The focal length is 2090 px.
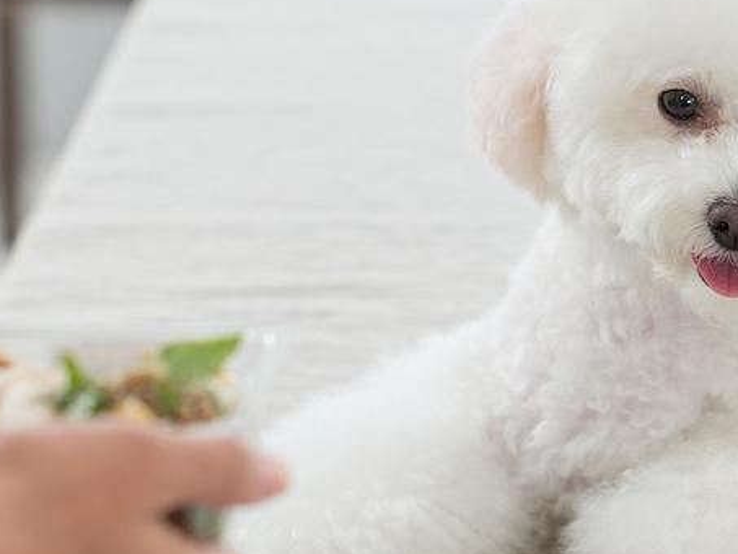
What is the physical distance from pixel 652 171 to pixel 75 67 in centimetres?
263

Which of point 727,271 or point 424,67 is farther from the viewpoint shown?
point 424,67

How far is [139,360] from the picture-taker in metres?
0.84

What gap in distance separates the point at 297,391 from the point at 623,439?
23 cm

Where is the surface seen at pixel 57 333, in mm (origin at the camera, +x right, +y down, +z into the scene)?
(-128, 23, 866)

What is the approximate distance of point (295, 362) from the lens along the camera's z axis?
1238 millimetres

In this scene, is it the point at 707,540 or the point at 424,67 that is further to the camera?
the point at 424,67

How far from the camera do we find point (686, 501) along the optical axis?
3.28 feet

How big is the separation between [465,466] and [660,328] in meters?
0.12

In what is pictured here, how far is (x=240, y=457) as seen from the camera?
0.76 meters

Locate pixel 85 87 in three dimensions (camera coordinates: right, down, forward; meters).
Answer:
(-0.47, -0.32, 3.49)

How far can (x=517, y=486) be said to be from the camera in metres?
1.07

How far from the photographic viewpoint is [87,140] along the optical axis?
1.52 metres

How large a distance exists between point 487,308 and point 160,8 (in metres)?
0.58

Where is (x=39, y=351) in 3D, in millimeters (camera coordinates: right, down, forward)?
(-134, 30, 860)

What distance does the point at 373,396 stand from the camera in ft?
3.65

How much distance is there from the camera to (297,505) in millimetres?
1044

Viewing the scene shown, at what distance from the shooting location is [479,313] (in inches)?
50.2

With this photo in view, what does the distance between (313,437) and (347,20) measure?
0.69 m

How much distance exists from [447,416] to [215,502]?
34 centimetres
